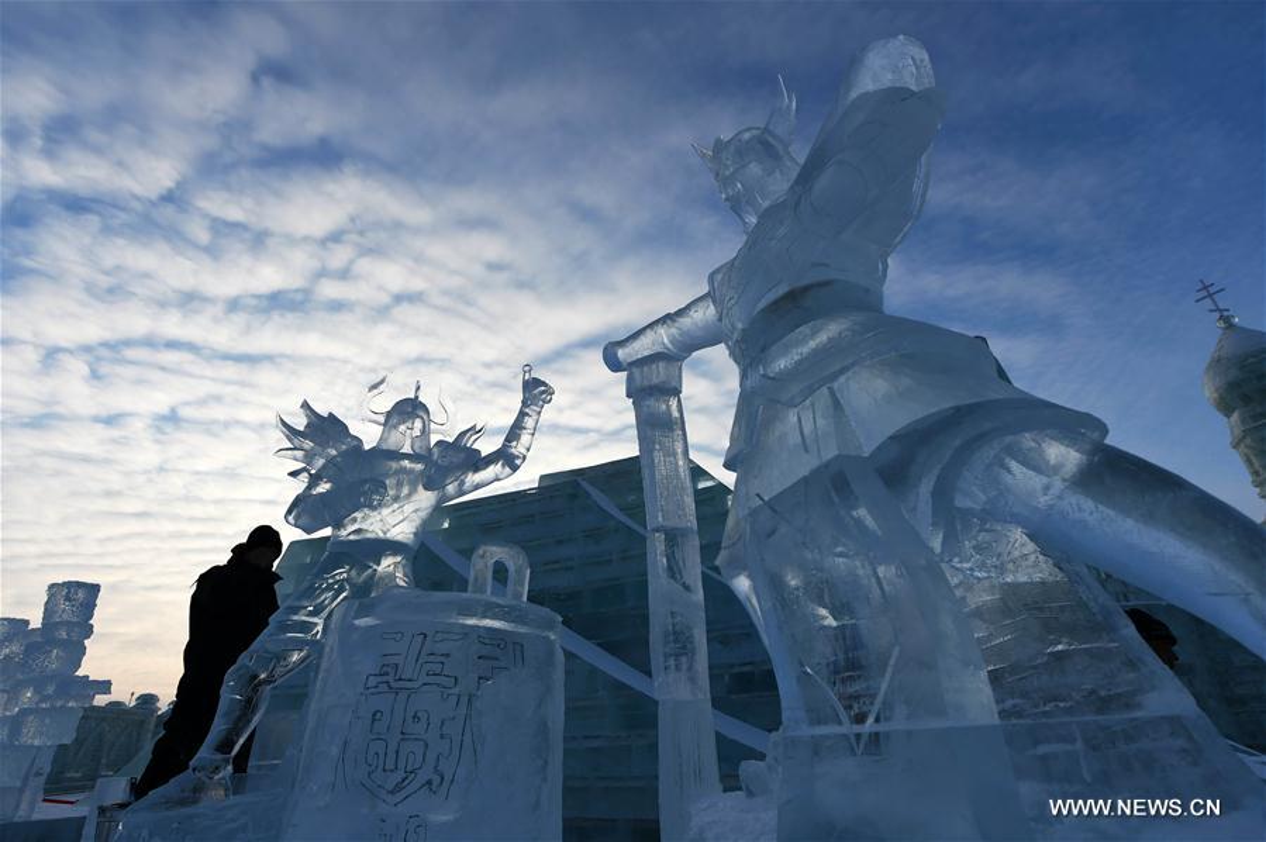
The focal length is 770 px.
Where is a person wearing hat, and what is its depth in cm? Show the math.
Position in the image: (216, 649)
Endpoints: (142, 796), (266, 525)
Size in pixels = √((266 - 142)² + (796 - 525)²) = 298 px
True size ≈ 155.2 cm
Distance from the camera = focal length × true size / size in pixels = 770 × 155.2 / 298 = 401.0 cm
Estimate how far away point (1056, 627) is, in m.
1.980
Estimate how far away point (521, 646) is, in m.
2.218
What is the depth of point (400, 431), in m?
3.650
